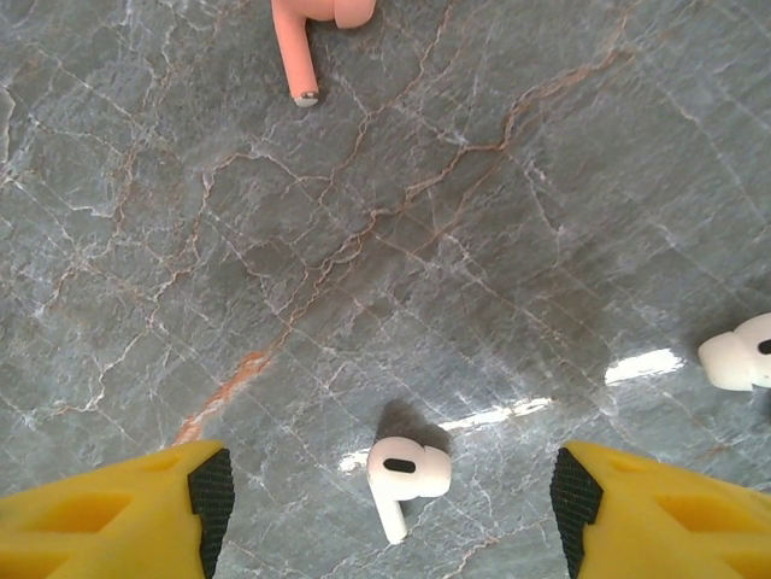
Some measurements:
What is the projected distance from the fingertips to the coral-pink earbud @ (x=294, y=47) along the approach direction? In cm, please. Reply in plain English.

In the gripper's forward direction, the gap from the tips to the coral-pink earbud @ (x=294, y=47) measures 4.5 cm.

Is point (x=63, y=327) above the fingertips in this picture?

Yes.

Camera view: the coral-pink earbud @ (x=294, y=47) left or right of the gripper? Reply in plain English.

Aligning the TCP with the coral-pink earbud @ (x=294, y=47) requires a shift to the left.

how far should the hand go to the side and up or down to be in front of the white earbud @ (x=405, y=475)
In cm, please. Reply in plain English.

Relative to where the gripper currently aims, the white earbud @ (x=405, y=475) lies 0.3 cm right and 2.1 cm down.

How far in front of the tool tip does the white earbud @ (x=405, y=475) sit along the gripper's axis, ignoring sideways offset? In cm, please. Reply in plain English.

The white earbud @ (x=405, y=475) lies ahead of the gripper tips, along the gripper axis, by 1.5 cm.

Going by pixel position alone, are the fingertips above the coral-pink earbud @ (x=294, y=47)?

No.

